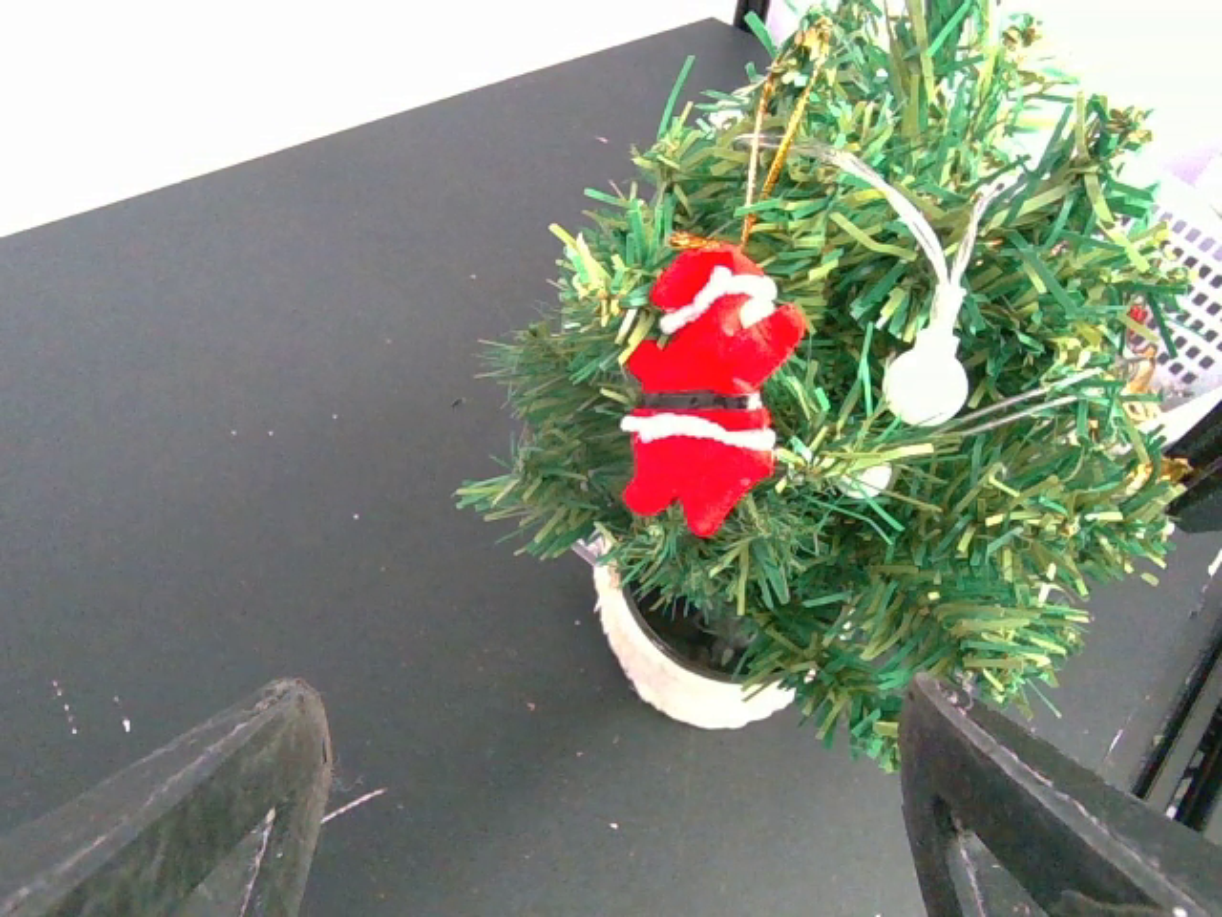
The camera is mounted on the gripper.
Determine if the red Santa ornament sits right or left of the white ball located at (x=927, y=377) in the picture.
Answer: left
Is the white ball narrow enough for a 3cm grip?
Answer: yes
